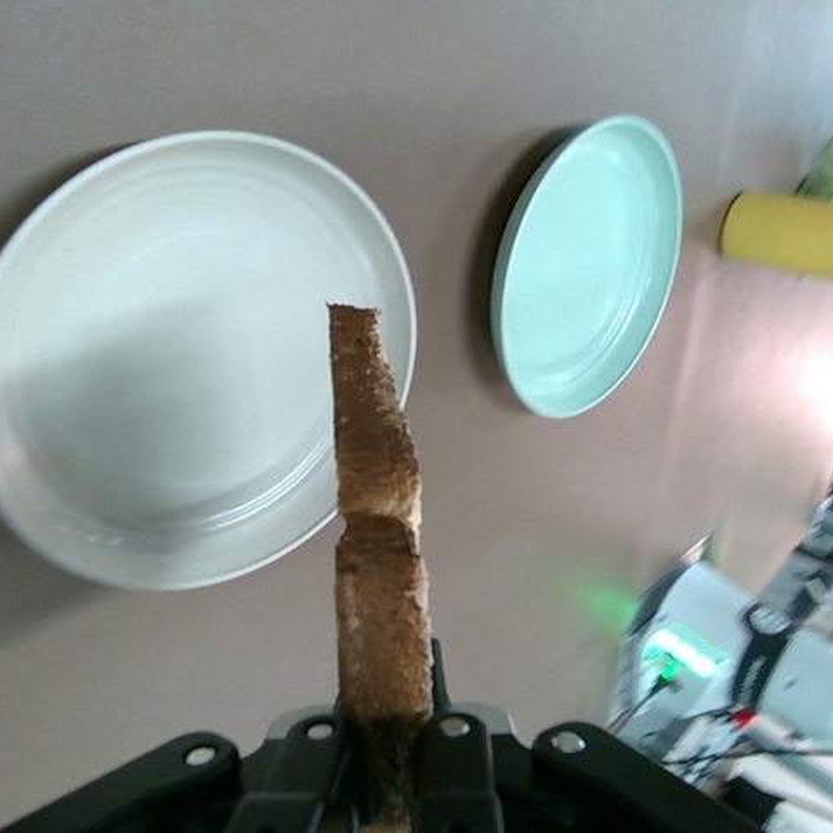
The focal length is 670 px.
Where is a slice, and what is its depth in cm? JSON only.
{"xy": [375, 556], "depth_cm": 12.7}
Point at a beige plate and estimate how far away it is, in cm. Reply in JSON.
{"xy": [91, 519], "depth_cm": 27.4}
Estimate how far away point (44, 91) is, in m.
0.226
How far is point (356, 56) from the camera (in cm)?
29.9
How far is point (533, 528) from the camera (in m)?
0.556
